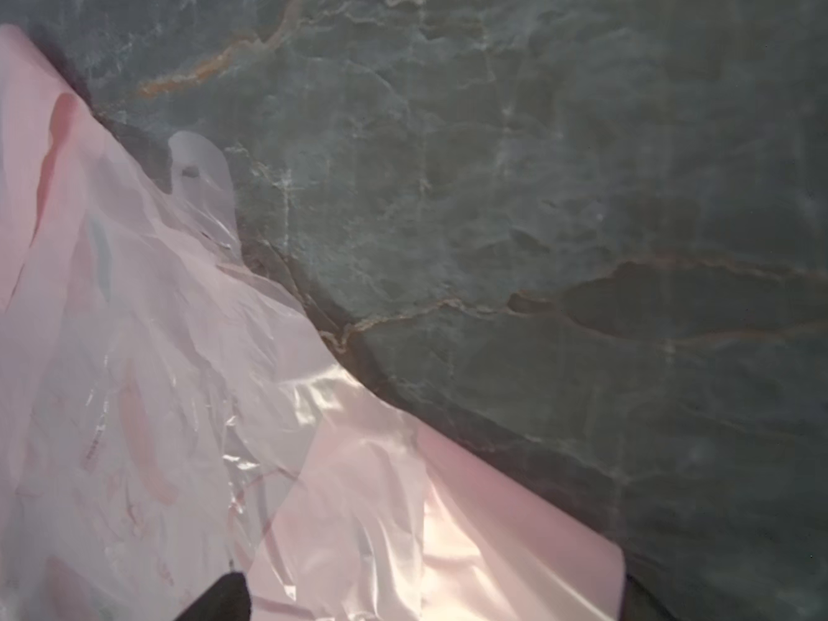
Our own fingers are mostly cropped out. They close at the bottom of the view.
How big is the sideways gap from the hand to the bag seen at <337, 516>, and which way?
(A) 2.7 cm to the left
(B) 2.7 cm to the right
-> A
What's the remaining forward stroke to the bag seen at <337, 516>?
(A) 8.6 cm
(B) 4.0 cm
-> B
